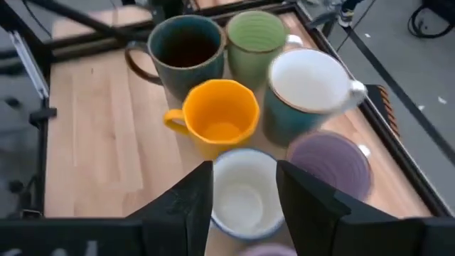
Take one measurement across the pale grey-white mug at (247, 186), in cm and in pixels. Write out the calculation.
Actual span ≈ 8.4 cm
Edge pixels: (247, 148), (247, 240)
Span in the image = 240 − 148 = 92 px
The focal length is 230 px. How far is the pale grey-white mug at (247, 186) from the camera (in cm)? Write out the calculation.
Distance from the camera = focal length × actual span / span in the image = 230 × 8.4 / 92 = 21.0 cm
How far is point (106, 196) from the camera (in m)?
0.460
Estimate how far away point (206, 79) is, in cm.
30.4
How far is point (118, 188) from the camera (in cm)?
46.7
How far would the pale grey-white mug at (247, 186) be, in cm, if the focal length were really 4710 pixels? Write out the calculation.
Distance from the camera = focal length × actual span / span in the image = 4710 × 8.4 / 92 = 430.0 cm
